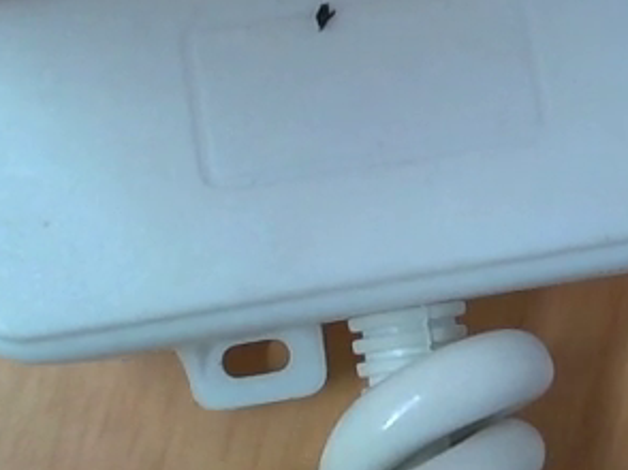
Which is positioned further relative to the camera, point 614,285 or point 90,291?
point 614,285

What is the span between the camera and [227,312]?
0.074 metres

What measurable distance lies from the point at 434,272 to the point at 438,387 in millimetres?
11

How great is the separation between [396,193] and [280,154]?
0.034 ft

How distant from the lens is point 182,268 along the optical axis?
0.243ft

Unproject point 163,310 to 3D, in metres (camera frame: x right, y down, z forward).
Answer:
(-0.013, 0.007, 0.074)

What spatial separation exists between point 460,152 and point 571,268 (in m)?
0.014

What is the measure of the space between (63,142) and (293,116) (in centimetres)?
2.0

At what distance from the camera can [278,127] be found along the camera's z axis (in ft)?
0.241

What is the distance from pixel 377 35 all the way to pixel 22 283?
0.124ft

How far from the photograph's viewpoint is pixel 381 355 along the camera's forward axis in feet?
0.270

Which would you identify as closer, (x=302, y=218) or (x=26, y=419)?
(x=302, y=218)

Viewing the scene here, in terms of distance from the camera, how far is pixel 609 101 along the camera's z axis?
71 millimetres

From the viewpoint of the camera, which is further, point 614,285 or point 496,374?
point 614,285

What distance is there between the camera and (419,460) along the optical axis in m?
0.078

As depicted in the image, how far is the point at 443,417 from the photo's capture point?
75 millimetres

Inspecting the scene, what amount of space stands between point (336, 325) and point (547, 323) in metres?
0.025

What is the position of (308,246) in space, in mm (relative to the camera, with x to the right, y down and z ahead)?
(0, 1, 73)

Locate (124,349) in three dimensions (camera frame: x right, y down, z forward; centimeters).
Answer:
(-1.7, 1.0, 7.6)

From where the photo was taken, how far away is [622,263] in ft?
0.235

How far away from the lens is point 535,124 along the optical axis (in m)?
0.071
